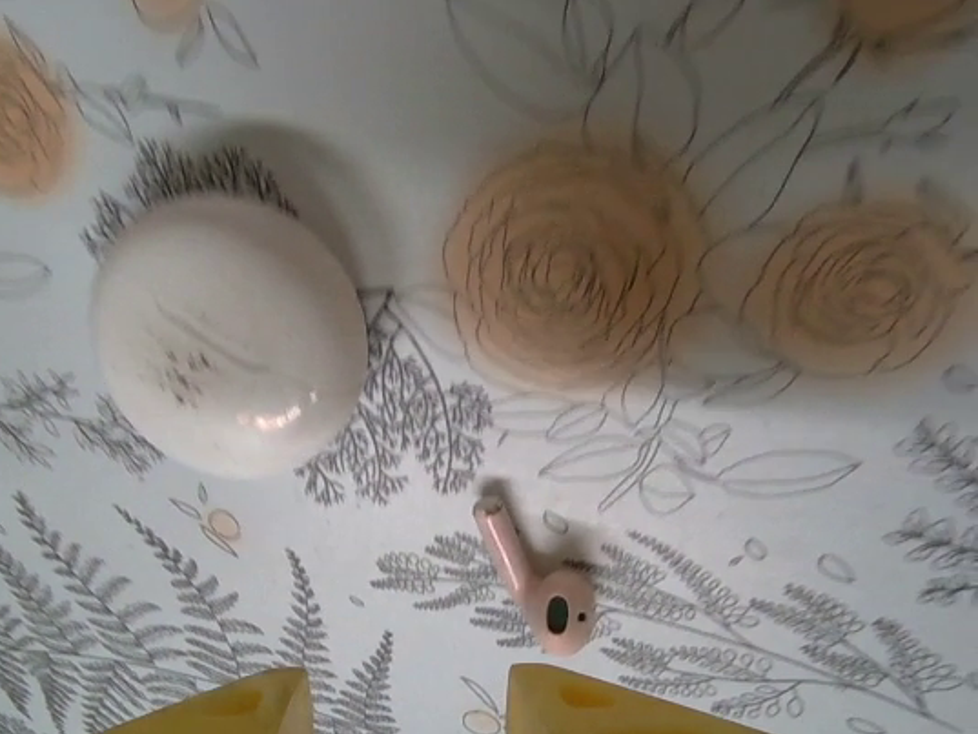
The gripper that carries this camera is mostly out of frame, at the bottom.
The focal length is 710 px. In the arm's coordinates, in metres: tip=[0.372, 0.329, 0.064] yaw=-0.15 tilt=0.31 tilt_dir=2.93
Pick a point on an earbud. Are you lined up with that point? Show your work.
Earbud: pixel (554, 601)
Where the gripper would land: (482, 515)
Gap right in the picture ≈ 0.014 m
Gap up in the picture ≈ -0.015 m
Picture right, in the arm's axes = (cos(yaw), sin(yaw)) = (cos(-0.15), sin(-0.15)) = (0.989, -0.149)
Picture up, in the arm's axes = (-sin(yaw), cos(yaw)) = (0.149, 0.989)
Move = gap right · picture right + gap up · picture up = 0.014 · (0.989, -0.149) + (-0.015) · (0.149, 0.989) = (0.012, -0.017) m
New position = tip + move = (0.372, 0.329) + (0.012, -0.017) = (0.384, 0.312) m
Length of the move = √(0.012² + (-0.017)²) = 0.021 m
Lined up (within 0.02 m)? 0.021 ≥ 0.02, so no
